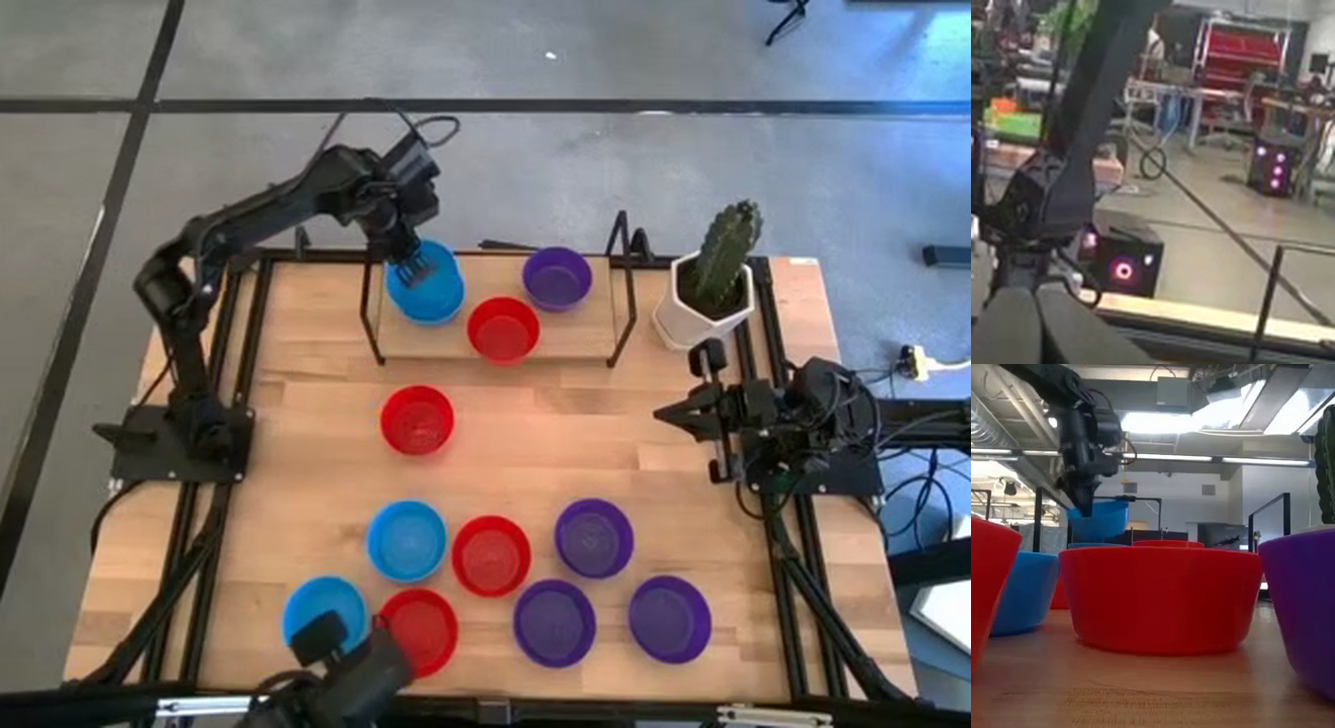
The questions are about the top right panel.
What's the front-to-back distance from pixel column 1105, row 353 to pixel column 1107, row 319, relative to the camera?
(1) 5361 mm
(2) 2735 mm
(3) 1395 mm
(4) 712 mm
(4) 712 mm

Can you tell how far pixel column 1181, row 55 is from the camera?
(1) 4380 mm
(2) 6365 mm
(1) 4380 mm

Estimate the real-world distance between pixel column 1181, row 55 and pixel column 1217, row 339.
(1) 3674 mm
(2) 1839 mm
(1) 3674 mm

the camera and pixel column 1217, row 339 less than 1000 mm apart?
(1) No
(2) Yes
(2) Yes

